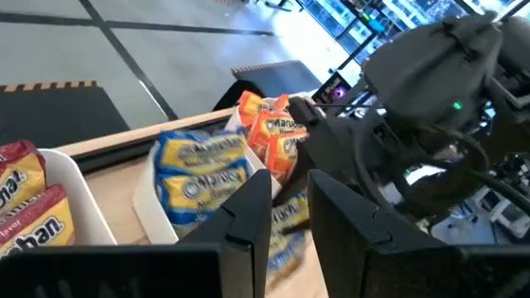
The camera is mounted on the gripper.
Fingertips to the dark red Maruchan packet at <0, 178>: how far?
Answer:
I'd put it at 21.5 cm.
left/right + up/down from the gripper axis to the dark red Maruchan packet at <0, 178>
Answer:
It's 19.1 cm left and 4.6 cm down.
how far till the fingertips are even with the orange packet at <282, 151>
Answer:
It's 34.2 cm.
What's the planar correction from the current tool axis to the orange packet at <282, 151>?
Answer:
Move 2.1 cm right and 13.7 cm down.
